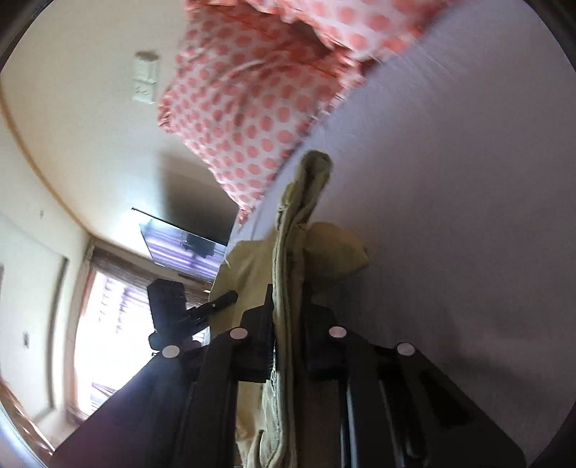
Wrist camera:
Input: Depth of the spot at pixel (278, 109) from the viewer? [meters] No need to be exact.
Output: Depth: 0.34 m.
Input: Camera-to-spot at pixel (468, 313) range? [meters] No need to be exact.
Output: Close to 0.06 m.
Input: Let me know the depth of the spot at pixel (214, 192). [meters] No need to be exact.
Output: Approximately 0.94 m.
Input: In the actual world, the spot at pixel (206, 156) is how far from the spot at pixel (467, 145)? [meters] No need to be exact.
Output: ~0.57 m
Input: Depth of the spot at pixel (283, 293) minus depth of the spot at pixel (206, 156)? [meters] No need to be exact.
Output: Just about -0.44 m.
